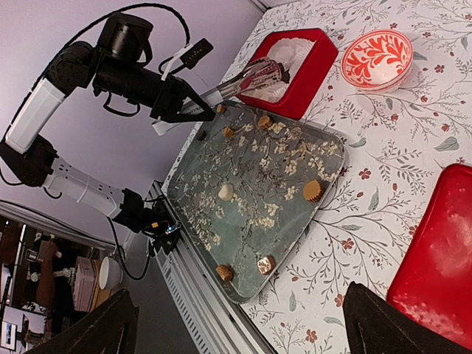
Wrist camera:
State the lateral offset of the red box seen at (292, 106) with respect to the gripper tips. -> Right 0.095 m
Suppose you drive the end effector forward by 0.59 m. Would you still come up short of the tray seen at (269, 164)? Return a boolean. -> False
Tell me which way, left or right, the TCP should go for the tray seen at (269, 164). -> Right
Report the depth value at the red box seen at (292, 106). -> 0.415 m
For the tool to point directly at the red box seen at (292, 106), does it move up or down in the camera picture? -> Up
